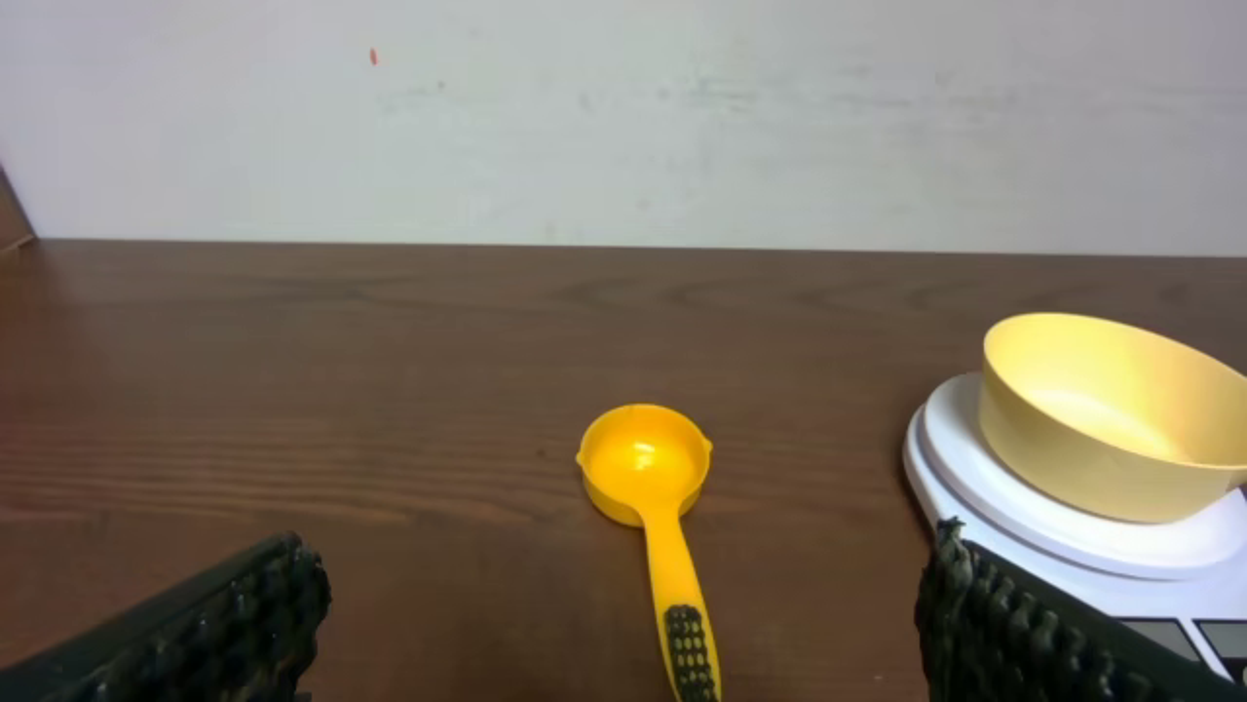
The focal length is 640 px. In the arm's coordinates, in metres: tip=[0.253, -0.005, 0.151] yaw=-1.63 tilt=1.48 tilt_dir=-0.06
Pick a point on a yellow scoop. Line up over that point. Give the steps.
Yellow scoop: pixel (643, 457)
Spot straight below the gripper: below the picture
Gap right in the picture ≈ 0.013 m
Gap up in the picture ≈ 0.204 m
Picture right, in the arm's axes = (cos(yaw), sin(yaw)) = (cos(-1.63), sin(-1.63)) = (-0.059, -0.998)
Picture up, in the arm's axes = (-sin(yaw), cos(yaw)) = (0.998, -0.059)
Move = gap right × picture right + gap up × picture up = 0.013 × (-0.059, -0.998) + 0.204 × (0.998, -0.059) = (0.203, -0.025) m
Target = tip + move = (0.253, -0.005) + (0.203, -0.025) = (0.456, -0.030) m
Length of the move = √(0.203² + (-0.025)²) = 0.205 m
Lined up before moving (within 0.02 m)? 0.205 ≥ 0.02, so no
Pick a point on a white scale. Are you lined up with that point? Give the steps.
White scale: pixel (1158, 574)
Spot straight below the gripper: below the picture
Gap right in the picture ≈ 0.224 m
Gap up in the picture ≈ 0.110 m
Picture right, in the arm's axes = (cos(yaw), sin(yaw)) = (cos(-1.63), sin(-1.63)) = (-0.059, -0.998)
Picture up, in the arm's axes = (-sin(yaw), cos(yaw)) = (0.998, -0.059)
Move = gap right × picture right + gap up × picture up = 0.224 × (-0.059, -0.998) + 0.110 × (0.998, -0.059) = (0.097, -0.230) m
Target = tip + move = (0.253, -0.005) + (0.097, -0.230) = (0.350, -0.235) m
Length of the move = √(0.097² + (-0.230)²) = 0.250 m
Lined up (within 0.02 m)? 0.250 ≥ 0.02, so no
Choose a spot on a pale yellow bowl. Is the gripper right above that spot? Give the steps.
Pale yellow bowl: pixel (1111, 406)
Spot straight below the gripper: below the picture
Gap right in the picture ≈ 0.257 m
Gap up in the picture ≈ 0.202 m
Picture right, in the arm's axes = (cos(yaw), sin(yaw)) = (cos(-1.63), sin(-1.63)) = (-0.059, -0.998)
Picture up, in the arm's axes = (-sin(yaw), cos(yaw)) = (0.998, -0.059)
Move = gap right × picture right + gap up × picture up = 0.257 × (-0.059, -0.998) + 0.202 × (0.998, -0.059) = (0.186, -0.268) m
Target = tip + move = (0.253, -0.005) + (0.186, -0.268) = (0.439, -0.273) m
Length of the move = √(0.186² + (-0.268)²) = 0.326 m
Lined up (within 0.02 m)? 0.326 ≥ 0.02, so no
